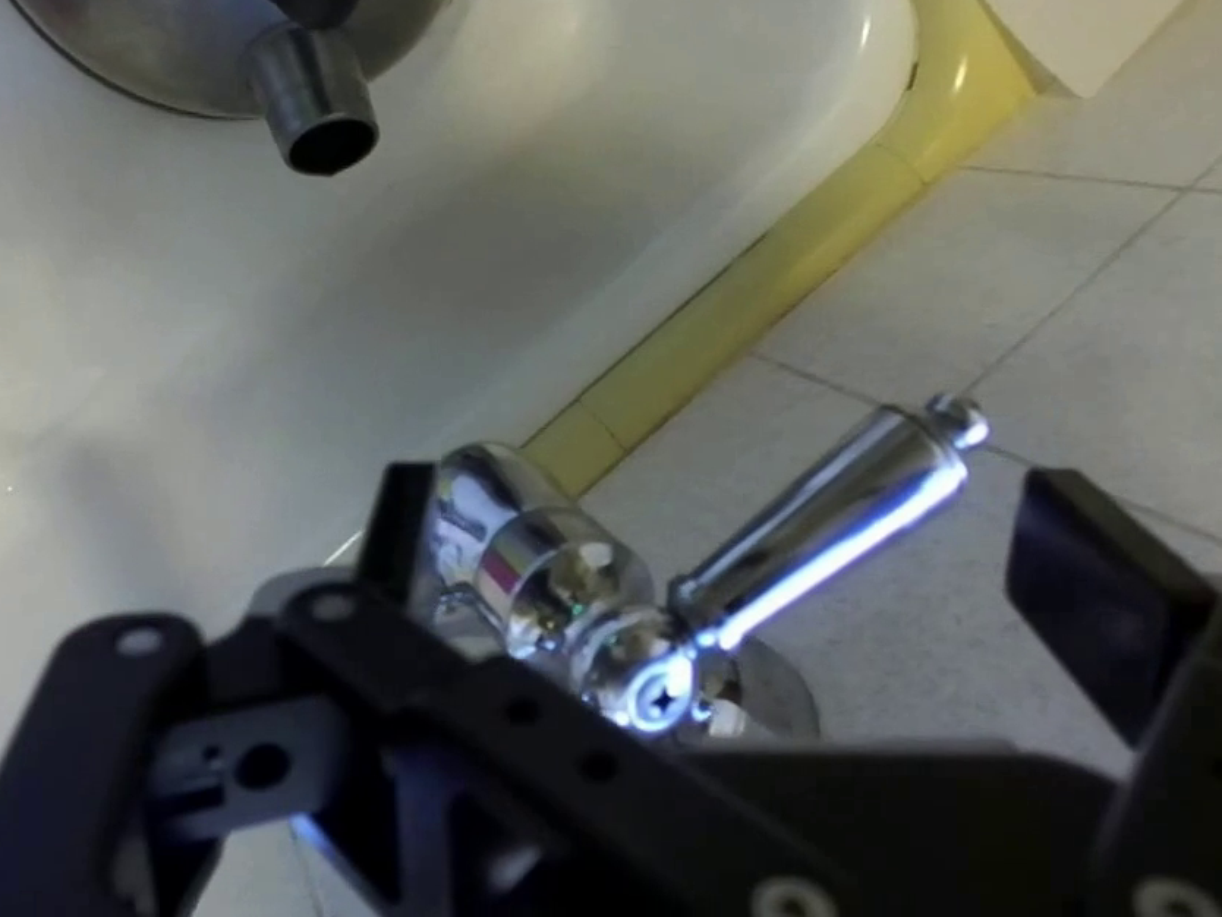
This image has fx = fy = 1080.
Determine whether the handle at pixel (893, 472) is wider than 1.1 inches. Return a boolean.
false
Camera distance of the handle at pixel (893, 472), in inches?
approx. 7.1 inches
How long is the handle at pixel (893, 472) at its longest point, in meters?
approx. 0.063 meters
